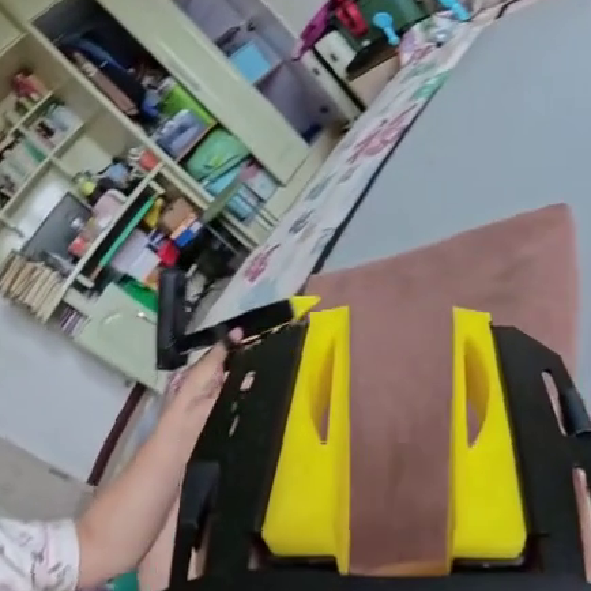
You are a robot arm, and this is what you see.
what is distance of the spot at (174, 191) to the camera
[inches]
Looks like 126.0 in.

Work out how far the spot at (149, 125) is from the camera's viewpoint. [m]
The camera is 3.099 m from the spot at (149, 125).

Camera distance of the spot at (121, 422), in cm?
It's roughly 332.6 cm from the lens.

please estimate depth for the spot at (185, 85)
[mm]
Maybe 3015 mm.

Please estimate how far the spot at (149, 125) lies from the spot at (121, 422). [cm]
Just about 260.5 cm.

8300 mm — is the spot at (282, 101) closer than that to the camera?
yes

